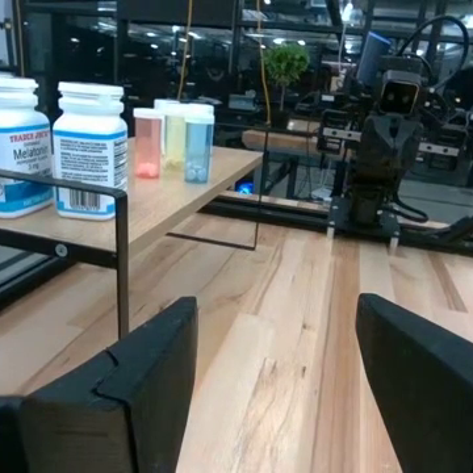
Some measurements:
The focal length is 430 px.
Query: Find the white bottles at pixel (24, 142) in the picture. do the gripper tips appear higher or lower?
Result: Lower.
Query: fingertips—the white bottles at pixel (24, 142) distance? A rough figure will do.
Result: 22 centimetres.
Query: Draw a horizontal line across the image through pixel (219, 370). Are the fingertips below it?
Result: No.
